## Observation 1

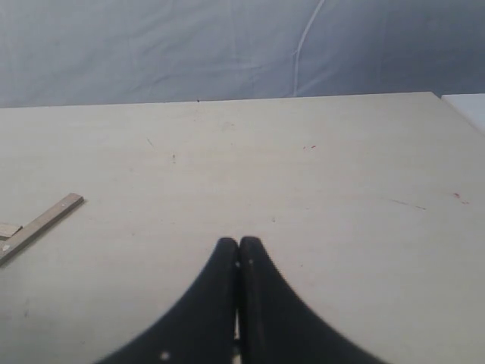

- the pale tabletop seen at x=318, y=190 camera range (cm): 43.7
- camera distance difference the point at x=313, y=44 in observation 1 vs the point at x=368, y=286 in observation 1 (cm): 46.1
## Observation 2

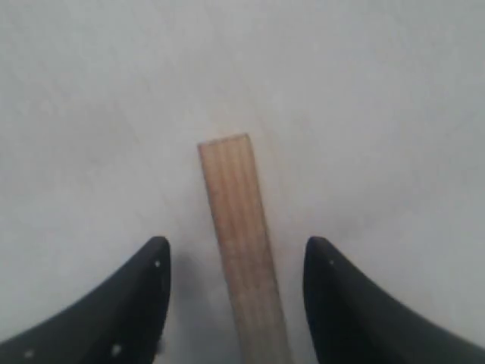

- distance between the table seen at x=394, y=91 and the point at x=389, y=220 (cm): 4.7
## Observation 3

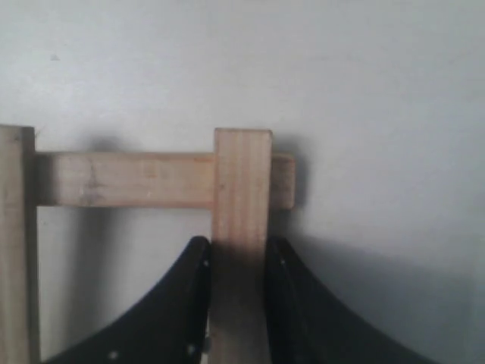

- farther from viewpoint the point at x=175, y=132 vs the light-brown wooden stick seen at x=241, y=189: point at x=175, y=132
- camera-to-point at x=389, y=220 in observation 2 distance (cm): 13.9
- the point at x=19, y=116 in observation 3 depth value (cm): 14.2
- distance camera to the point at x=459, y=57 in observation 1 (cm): 79.3
